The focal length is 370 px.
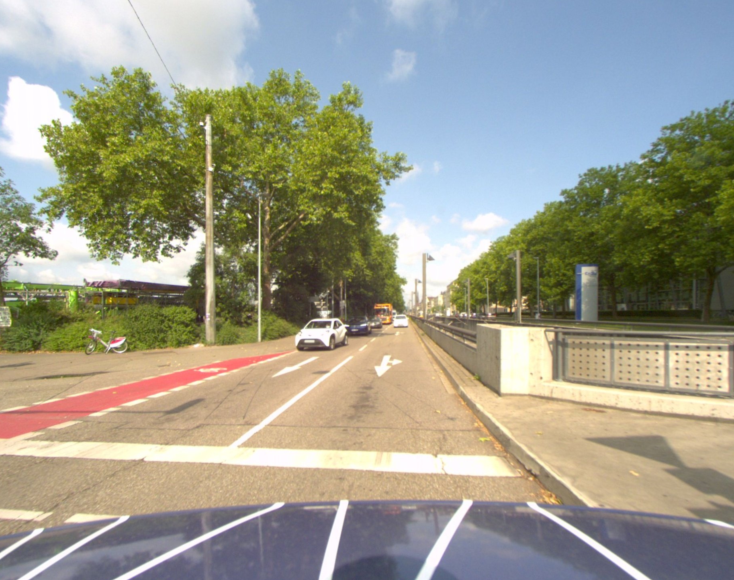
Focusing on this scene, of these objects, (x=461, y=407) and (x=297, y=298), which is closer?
(x=461, y=407)

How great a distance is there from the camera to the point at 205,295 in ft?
58.9

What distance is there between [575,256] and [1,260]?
158 feet

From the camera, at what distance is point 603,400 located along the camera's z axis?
154 inches

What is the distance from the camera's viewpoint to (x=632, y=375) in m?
3.83

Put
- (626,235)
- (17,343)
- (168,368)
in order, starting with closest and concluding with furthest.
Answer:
(168,368) → (17,343) → (626,235)

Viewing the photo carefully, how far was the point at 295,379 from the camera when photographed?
974 cm

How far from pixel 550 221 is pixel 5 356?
58773 mm

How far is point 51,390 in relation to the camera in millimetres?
8948

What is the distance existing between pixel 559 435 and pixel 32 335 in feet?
65.2

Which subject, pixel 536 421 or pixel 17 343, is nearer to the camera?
pixel 536 421

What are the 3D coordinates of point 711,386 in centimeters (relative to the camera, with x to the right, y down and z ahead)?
(300, 86, 335)

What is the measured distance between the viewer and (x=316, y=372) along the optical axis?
11.0 metres

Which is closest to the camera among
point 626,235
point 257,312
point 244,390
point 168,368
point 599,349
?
point 244,390

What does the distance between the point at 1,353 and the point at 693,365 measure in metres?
26.8

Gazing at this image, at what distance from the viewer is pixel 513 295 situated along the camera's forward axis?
2863 inches

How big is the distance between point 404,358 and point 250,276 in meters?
11.5

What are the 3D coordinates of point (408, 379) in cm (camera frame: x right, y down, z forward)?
(120, 271, 1091)

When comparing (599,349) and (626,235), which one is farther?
(626,235)

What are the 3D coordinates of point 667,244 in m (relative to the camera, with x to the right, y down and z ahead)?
(21.89, -3.19, 28.67)

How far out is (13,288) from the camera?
71.5 ft

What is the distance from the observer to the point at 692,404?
3.58 m

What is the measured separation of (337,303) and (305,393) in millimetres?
50960
